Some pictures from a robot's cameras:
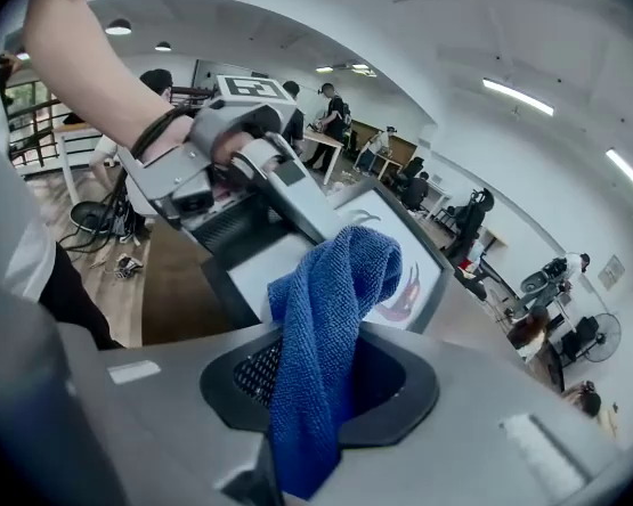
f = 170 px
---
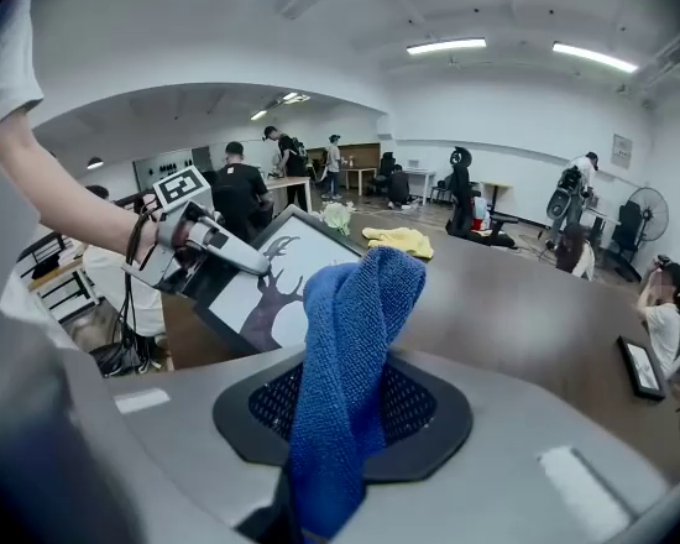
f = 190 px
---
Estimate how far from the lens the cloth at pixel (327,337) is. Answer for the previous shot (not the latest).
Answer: About 2.7 inches.
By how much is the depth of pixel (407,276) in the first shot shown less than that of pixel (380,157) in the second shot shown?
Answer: 158.8 inches.
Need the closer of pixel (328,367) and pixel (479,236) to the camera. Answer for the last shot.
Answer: Pixel (328,367).
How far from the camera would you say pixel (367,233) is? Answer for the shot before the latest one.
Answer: About 3.6 inches.
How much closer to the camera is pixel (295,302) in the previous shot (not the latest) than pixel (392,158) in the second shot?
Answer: 148.6 inches.
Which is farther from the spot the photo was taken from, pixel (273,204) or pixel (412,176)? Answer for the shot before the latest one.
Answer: Pixel (412,176).
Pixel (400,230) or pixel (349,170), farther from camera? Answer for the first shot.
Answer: Pixel (349,170).
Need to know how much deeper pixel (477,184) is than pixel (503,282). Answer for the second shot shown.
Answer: About 102.1 inches.
